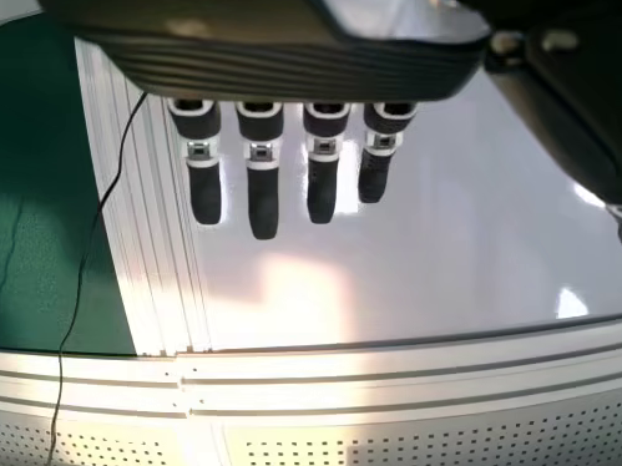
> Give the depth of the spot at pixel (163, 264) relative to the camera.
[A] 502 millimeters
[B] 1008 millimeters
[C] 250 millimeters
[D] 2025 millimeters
[A]
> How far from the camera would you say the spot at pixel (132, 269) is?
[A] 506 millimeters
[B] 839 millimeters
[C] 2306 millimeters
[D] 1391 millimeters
[A]
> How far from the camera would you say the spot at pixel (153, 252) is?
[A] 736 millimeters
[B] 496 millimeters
[B]
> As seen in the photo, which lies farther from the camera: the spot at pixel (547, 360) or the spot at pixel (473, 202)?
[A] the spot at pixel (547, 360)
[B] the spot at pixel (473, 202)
[A]
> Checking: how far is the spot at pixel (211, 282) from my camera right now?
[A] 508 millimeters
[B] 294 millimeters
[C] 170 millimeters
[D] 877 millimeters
[A]
